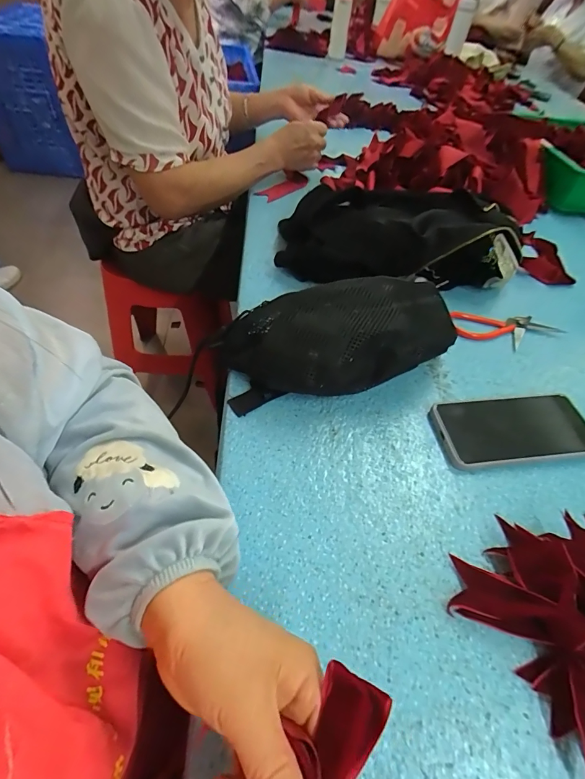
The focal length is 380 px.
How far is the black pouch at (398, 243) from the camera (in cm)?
56.3
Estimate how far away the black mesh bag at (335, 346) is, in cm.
41.2
